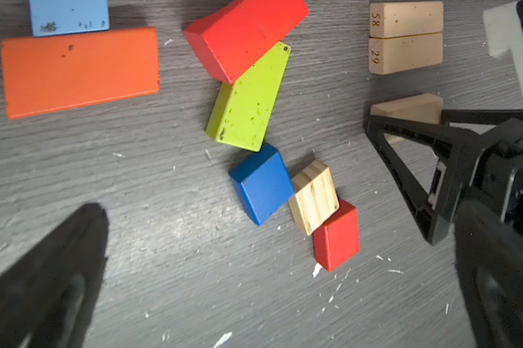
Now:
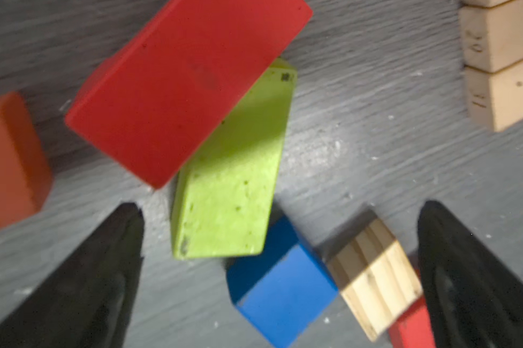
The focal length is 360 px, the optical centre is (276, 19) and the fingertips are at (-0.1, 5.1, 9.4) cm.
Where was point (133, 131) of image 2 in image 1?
[227, 47]
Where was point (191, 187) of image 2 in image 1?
[231, 98]
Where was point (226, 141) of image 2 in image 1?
[254, 76]
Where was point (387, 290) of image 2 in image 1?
[320, 199]
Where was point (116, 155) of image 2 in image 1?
[218, 57]
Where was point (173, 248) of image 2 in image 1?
[213, 136]
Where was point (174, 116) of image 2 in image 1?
[245, 45]
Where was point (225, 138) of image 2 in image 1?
[254, 74]
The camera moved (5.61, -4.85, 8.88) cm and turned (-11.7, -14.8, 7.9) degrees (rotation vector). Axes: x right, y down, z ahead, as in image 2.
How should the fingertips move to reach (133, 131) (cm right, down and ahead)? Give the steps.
In image 1: (227, 47)
Lens distortion: small
Without the rotation = (227, 47) rotated by (11.7, 14.8, -7.9) degrees = (320, -27)
Shift in x = 320 - 133 = 187 px
Pixels from centre = 320 - 276 = 44 px
Depth = (focal length * move right - pixels from centre * move ahead) / shift = (360 * 5.61 - 44 * 8.88) / 187 = (2019.6 - 390.72) / 187 = 1628.88 / 187 = 8.7 cm
Right of the camera = (x - centre x) * depth / focal length = (133 - 276) * 8.7 / 360 = -3.5 cm
Down from the camera = (y - centre y) * depth / focal length = (131 - 19) * 8.7 / 360 = 2.7 cm
From the fingertips = (right, down, depth) - fingertips = (-3.5, 2.7, 8.7) - (-0.1, 5.1, 9.4) = (-3.4, -2.4, -0.7) cm
Between the fingers? no
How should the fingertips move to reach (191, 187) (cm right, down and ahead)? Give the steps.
In image 1: (231, 98)
Lens distortion: small
Without the rotation = (231, 98) rotated by (11.7, 14.8, -7.9) degrees = (331, 22)
Shift in y = 22 - 187 = -165 px
Pixels from centre = 22 - 19 = 3 px
Depth = (focal length * move down - pixels from centre * move ahead) / shift = (360 * (-4.85) - 3 * 8.88) / (-165) = (-1746 - 26.64) / (-165) = -1772.64 / (-165) = 10.7 cm
Right of the camera ~ -2.6 cm
Down from the camera ~ 4.7 cm
From the fingertips = (right, down, depth) - fingertips = (-2.6, 4.7, 10.7) - (-0.1, 5.1, 9.4) = (-2.5, -0.4, 1.3) cm
Between the fingers? maybe
